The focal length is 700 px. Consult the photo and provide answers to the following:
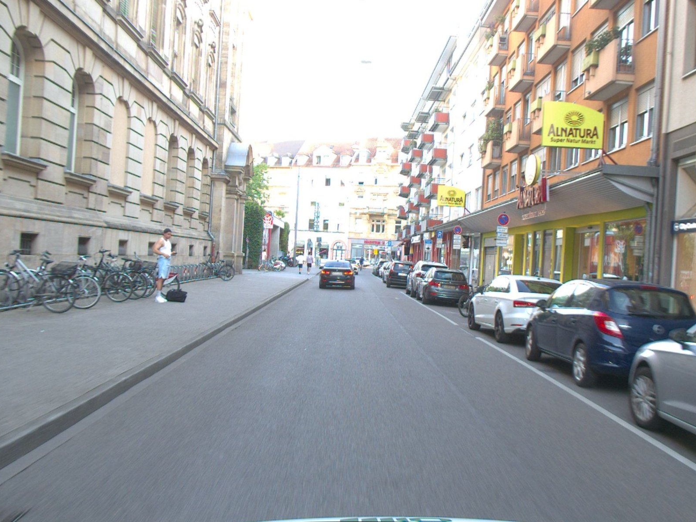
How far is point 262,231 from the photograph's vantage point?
60343 mm

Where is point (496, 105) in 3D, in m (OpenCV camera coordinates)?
(7.92, -7.94, 37.32)

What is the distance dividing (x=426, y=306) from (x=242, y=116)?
23030 millimetres

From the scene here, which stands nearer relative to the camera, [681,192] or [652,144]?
[681,192]

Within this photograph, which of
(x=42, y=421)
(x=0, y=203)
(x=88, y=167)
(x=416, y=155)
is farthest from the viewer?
(x=416, y=155)

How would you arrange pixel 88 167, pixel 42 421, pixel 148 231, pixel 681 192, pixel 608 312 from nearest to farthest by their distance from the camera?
pixel 42 421, pixel 608 312, pixel 681 192, pixel 88 167, pixel 148 231

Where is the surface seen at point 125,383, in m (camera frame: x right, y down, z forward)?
(-2.44, 1.28, 7.74)

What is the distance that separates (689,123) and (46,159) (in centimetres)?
1548

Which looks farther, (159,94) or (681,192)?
(159,94)

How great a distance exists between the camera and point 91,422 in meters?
6.37

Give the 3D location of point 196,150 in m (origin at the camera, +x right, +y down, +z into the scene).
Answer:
(-7.19, -5.00, 33.43)

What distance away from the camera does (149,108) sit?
25.3 m

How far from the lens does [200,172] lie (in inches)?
1364

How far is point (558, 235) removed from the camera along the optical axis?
27044 mm

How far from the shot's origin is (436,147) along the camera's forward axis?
219ft

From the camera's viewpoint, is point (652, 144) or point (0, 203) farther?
point (652, 144)

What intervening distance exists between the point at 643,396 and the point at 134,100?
20.1 metres

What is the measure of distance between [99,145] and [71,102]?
91.9 inches

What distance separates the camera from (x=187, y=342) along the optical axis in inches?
436

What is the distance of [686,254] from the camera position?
1739 centimetres

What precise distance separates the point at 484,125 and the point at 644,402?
3775 cm

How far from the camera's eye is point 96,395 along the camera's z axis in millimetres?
6957

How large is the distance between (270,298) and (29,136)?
29.3 ft
